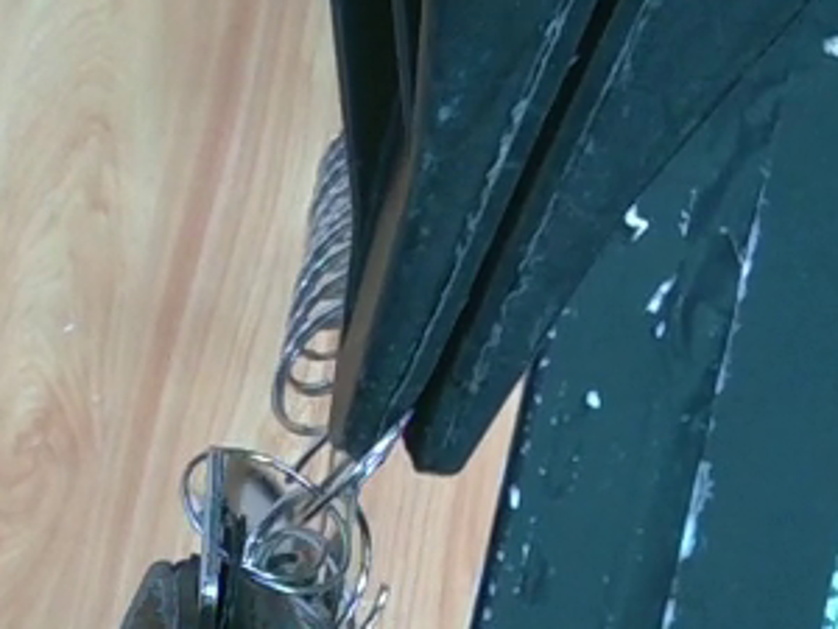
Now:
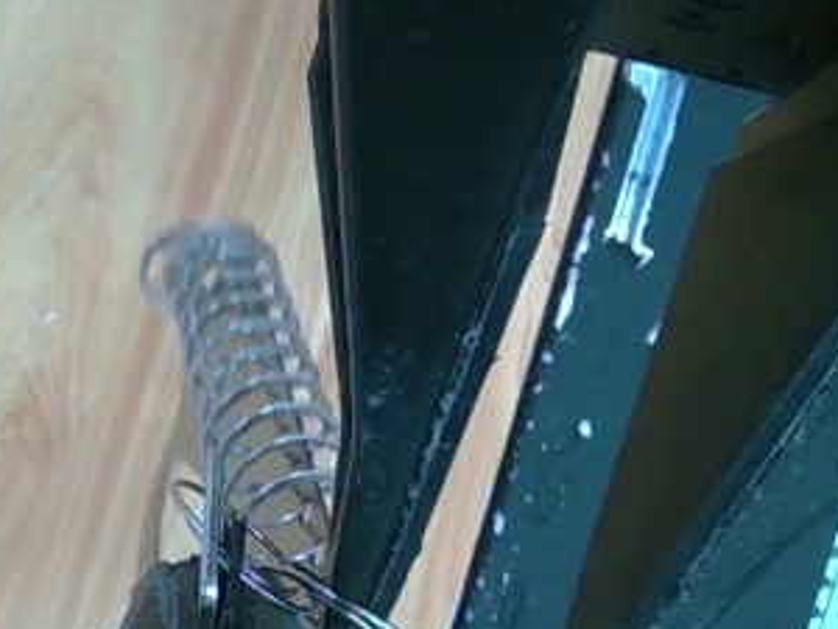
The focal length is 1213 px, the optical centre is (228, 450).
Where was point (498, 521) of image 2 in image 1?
[514, 495]
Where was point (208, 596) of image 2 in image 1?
on the gripper
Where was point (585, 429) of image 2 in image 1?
[593, 400]
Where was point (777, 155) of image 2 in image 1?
moved
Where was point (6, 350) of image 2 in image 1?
[29, 362]
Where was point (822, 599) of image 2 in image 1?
out of view
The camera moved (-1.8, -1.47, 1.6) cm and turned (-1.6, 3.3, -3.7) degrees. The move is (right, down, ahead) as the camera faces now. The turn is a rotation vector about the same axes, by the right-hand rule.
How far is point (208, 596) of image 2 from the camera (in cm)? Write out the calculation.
In image 1: it moves with the camera, so can't triangulate
Depth ≈ 12.9 cm
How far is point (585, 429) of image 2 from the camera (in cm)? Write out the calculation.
In image 1: (593, 400)
Lens distortion: small
Corrected for the turn = (593, 400) rotated by (1.6, -3.3, 3.7) degrees = (522, 388)
Shift in x = 522 − 585 = -63 px
Pixels from centre = 522 − 228 = 294 px
Depth = (focal length × move right − pixels from centre × move ahead) ÷ shift = (1213 × (-1.8) − 294 × 1.6) ÷ (-63) = (-2183.4 − 470.4) ÷ (-63) = -2653.8 ÷ (-63) = 42.1 cm
